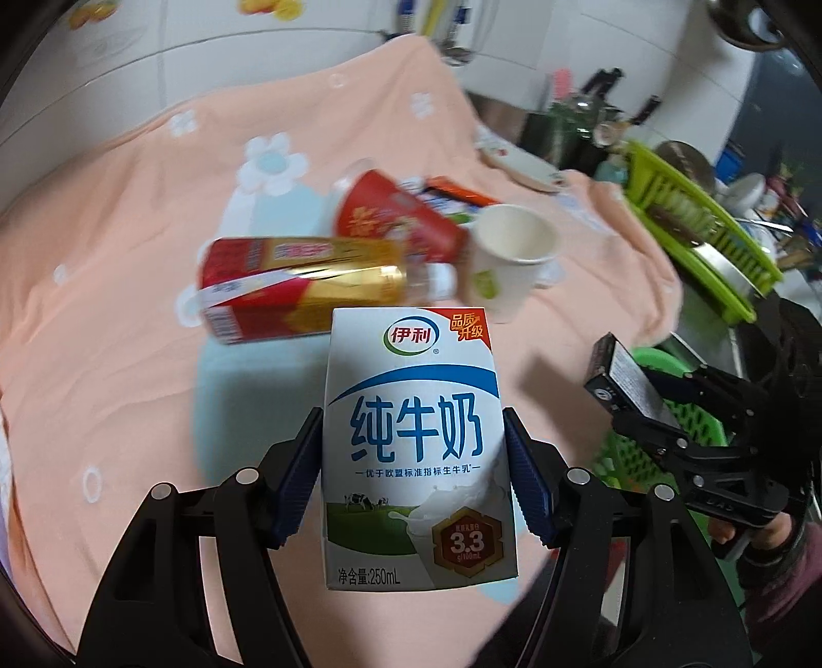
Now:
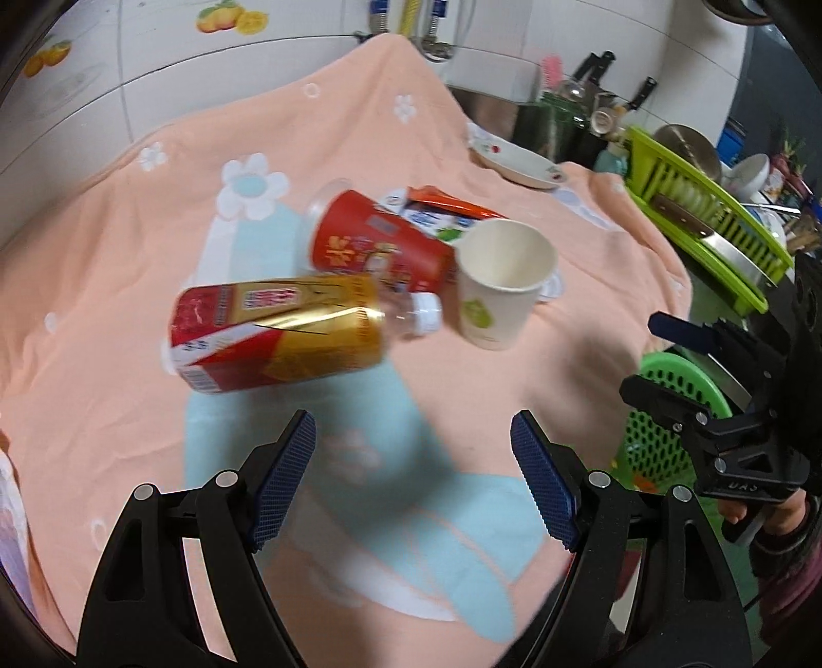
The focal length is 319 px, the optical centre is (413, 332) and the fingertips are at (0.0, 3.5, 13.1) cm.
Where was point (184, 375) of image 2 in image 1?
[209, 318]
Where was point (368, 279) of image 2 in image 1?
[392, 243]
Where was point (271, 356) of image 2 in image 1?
[297, 303]
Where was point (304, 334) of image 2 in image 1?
[331, 284]
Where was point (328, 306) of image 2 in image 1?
[356, 262]
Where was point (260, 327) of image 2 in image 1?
[291, 274]
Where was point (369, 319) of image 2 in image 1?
[393, 277]
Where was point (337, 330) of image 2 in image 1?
[363, 283]
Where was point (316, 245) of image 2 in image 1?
[342, 215]
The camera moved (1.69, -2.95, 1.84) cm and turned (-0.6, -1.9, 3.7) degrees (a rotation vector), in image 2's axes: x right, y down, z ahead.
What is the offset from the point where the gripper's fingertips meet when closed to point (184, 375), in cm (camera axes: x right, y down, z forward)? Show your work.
Same point in image 1: (209, 318)
Lens distortion: too large to triangulate
Depth ≈ 16.2 cm
Right of the camera ≈ -14.5 cm
Down from the camera ≈ 2.7 cm
Offset = (right, down, depth) - fingertips = (-14.5, 2.7, 16.2) - (0.0, 3.5, 13.1) = (-14.5, -0.8, 3.1) cm
If I closed now, would that point be between the fingertips? no
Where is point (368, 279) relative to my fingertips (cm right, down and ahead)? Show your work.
Same point in image 1: (392, 243)
Lens distortion: small
Without the rotation = (392, 243) rotated by (0.6, 1.9, -3.7) degrees = (397, 241)
Parallax in y = 241 - 279 = -38 px
Pixels from centre = 241 - 332 = -91 px
Depth = (focal length * move down - pixels from centre * move ahead) / parallax = (319 * (-2.95) - (-91) * 1.84) / (-38) = (-941.05 - (-167.44)) / (-38) = -773.61 / (-38) = 20.4 cm
Right of the camera = (x - centre x) * depth / focal length = (368 - 413) * 20.4 / 319 = -2.9 cm
Down from the camera = (y - centre y) * depth / focal length = (279 - 332) * 20.4 / 319 = -3.4 cm
Offset = (right, down, depth) - fingertips = (-2.9, -3.4, 20.4) - (0.0, 3.5, 13.1) = (-2.9, -6.9, 7.3) cm
If I closed now, would that point be between the fingertips? no
